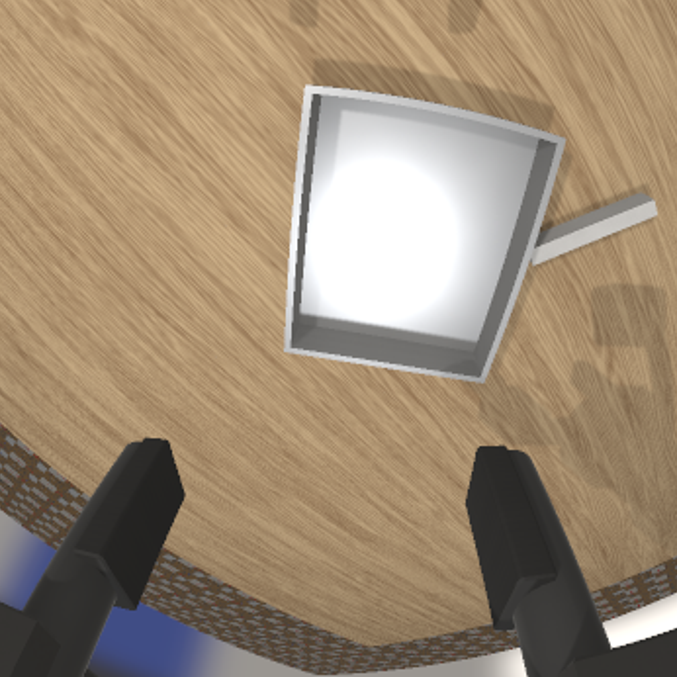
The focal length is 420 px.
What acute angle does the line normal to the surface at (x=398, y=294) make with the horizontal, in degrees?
90°
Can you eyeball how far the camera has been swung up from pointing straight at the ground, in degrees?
34°
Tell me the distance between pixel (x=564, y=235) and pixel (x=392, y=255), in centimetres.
14 centimeters
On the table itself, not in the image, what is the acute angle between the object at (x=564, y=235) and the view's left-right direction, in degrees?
31°
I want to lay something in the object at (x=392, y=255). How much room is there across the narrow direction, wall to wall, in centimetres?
16 centimeters
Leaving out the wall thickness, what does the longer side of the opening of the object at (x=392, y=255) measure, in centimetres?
20 centimeters
